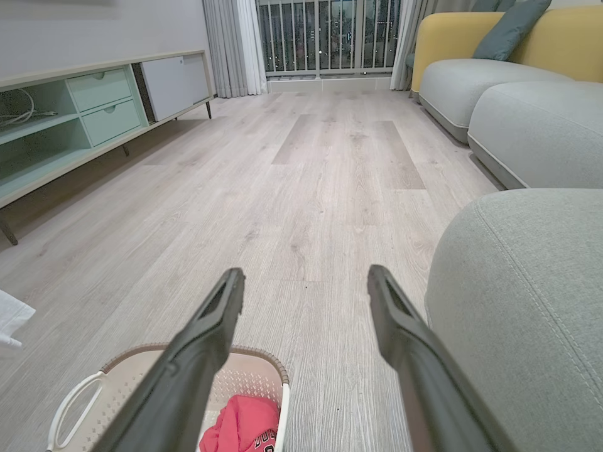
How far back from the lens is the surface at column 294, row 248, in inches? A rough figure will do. 40
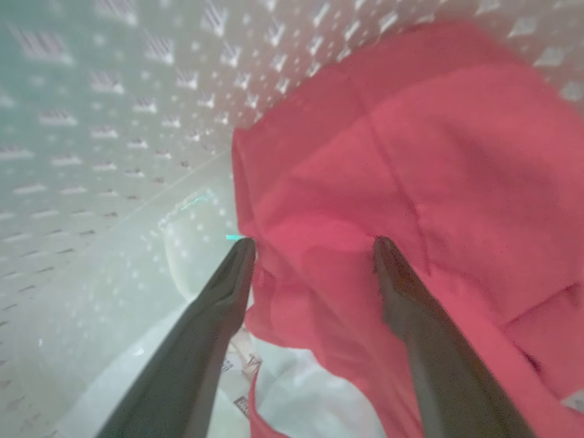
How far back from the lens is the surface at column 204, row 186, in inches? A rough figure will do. 6
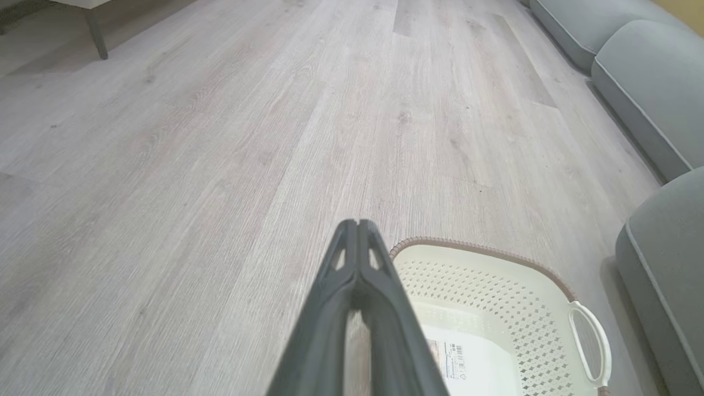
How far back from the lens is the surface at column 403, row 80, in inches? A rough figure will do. 45
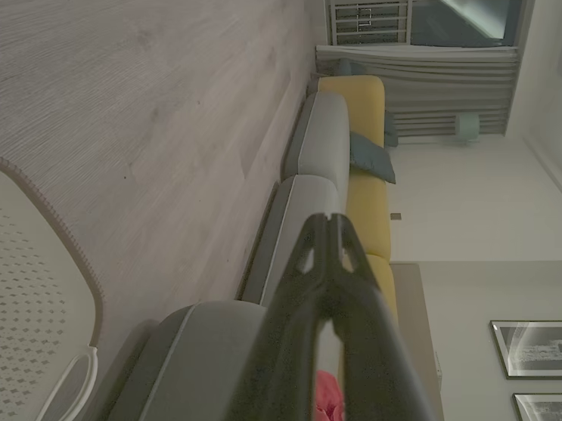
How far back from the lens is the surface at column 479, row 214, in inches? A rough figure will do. 120
